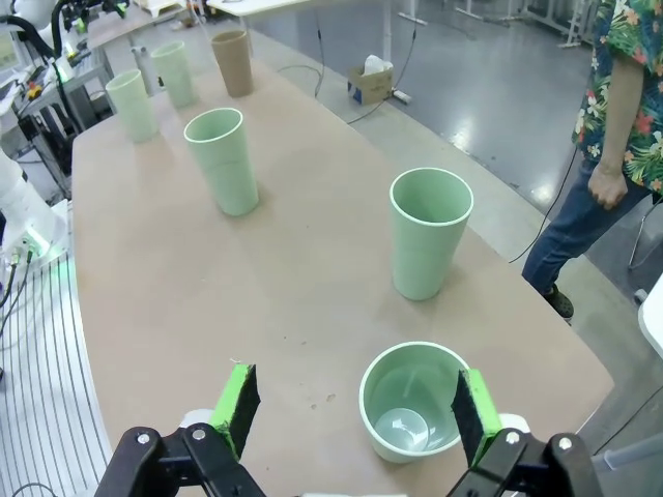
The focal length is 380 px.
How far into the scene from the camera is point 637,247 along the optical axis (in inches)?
61.83

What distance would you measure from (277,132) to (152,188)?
0.928 feet

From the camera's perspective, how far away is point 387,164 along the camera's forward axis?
2.164 ft

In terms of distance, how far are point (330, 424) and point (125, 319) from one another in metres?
0.342

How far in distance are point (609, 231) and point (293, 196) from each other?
1.895 m

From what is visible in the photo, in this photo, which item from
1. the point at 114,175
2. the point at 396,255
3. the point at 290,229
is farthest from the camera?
the point at 114,175

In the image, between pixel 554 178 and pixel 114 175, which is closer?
pixel 114 175

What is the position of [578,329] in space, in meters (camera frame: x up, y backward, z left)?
(-0.282, -1.342, -1.055)

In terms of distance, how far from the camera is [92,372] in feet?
1.482

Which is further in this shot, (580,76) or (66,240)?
(580,76)

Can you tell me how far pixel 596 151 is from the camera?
0.729 m

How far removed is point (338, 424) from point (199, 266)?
12.43 inches

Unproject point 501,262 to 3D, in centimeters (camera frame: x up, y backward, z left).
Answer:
(0.2, -51.5, -25.2)

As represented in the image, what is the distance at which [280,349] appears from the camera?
46.3 cm

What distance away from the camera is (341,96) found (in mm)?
2528

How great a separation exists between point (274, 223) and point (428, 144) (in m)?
1.792

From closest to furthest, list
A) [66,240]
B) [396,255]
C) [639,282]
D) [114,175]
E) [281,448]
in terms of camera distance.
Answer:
[281,448] → [396,255] → [114,175] → [66,240] → [639,282]

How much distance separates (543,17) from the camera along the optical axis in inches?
144.17

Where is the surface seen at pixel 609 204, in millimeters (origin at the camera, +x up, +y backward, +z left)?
(144, -723, -672)

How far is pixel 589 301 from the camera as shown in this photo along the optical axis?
1.415 metres

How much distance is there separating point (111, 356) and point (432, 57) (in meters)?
3.386

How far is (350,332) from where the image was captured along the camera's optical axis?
0.470 metres

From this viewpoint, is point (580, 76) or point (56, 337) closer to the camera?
point (56, 337)
